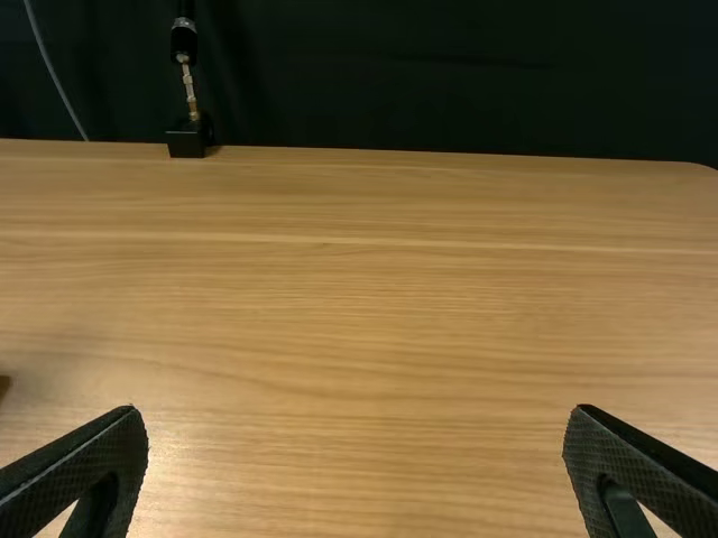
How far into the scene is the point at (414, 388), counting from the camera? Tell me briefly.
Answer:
Depth: 27.9cm.
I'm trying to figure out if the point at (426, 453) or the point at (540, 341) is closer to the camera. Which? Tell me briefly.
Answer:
Going with the point at (426, 453).
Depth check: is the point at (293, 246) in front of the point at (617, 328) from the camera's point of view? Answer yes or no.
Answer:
no
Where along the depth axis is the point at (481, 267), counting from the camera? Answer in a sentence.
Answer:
The point at (481, 267) sits about 38.5cm away.
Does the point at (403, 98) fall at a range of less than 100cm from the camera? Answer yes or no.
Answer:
yes
